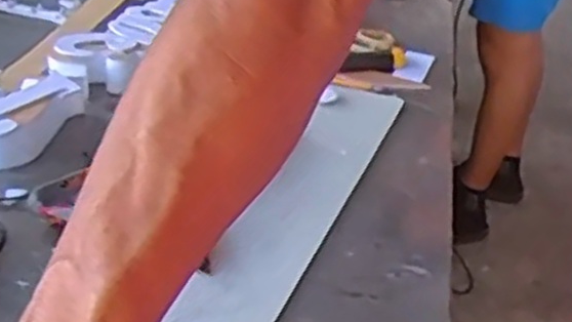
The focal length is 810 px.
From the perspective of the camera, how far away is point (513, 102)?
1.97 meters

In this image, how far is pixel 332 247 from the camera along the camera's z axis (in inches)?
27.61

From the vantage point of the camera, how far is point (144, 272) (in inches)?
12.34

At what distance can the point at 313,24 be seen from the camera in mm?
353

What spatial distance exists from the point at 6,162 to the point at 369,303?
0.38 metres

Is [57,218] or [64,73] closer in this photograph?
[57,218]

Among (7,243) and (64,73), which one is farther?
(64,73)

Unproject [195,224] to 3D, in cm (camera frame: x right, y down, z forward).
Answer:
(-3.7, 2.6, 33.3)

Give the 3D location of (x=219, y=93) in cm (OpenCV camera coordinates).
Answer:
(-2.7, -2.7, 32.9)

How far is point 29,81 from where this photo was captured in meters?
0.85

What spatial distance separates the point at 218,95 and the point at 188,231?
0.06m

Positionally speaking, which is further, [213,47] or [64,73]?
[64,73]

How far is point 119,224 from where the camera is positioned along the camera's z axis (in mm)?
315

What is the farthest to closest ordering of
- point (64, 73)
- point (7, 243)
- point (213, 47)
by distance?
1. point (64, 73)
2. point (7, 243)
3. point (213, 47)

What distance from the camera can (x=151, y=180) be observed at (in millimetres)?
321

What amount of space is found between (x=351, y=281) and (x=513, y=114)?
143.0 cm

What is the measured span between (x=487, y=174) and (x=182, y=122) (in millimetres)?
1740

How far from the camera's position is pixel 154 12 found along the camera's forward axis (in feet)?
3.50

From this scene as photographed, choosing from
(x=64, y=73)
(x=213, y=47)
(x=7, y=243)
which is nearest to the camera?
(x=213, y=47)

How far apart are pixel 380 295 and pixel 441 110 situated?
0.40 meters

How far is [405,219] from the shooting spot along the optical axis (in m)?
0.75

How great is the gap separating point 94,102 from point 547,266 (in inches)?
55.65

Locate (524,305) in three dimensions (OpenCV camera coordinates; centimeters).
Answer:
(56.4, 34.0, 187.3)
